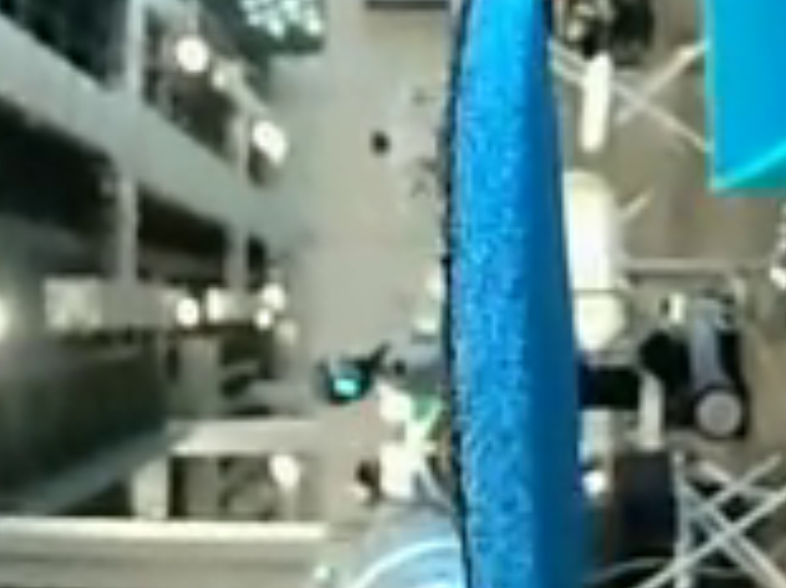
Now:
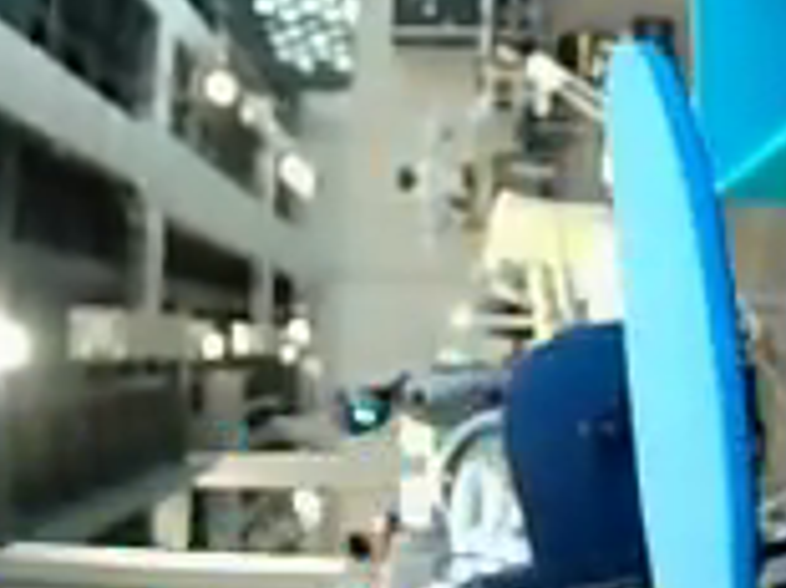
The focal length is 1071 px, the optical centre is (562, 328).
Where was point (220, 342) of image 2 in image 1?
[195, 309]
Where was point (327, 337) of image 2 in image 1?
[301, 301]
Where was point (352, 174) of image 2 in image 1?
[325, 139]
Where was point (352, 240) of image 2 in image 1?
[326, 205]
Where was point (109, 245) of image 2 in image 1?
[82, 215]
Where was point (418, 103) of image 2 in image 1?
[390, 67]
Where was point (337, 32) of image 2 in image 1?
out of view
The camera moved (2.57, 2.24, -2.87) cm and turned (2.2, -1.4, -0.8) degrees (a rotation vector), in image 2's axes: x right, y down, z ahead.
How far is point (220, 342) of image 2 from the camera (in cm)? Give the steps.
Same point in image 1: (195, 309)
Lens distortion: too large to triangulate
Depth by eye ≈ 745.2 cm
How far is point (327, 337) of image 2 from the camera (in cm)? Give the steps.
Same point in image 1: (301, 301)
Lens distortion: small
Corrected for the turn = (301, 301) rotated by (-2.2, 1.4, 0.8) degrees = (329, 339)
Disparity in x = 329 - 327 = 2 px, too small to triangulate
Depth by eye ≈ 701.8 cm
